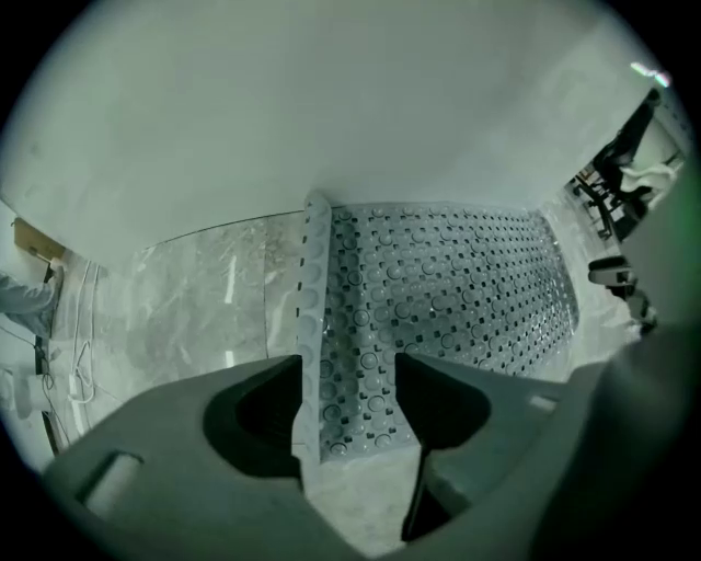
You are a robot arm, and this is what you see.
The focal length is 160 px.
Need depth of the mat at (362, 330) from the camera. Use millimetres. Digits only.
200
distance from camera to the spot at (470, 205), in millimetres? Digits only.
287
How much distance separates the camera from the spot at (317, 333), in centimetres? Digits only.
14.7
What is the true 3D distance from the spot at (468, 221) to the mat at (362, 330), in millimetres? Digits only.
284
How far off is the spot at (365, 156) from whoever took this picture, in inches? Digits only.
7.3
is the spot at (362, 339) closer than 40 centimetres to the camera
yes
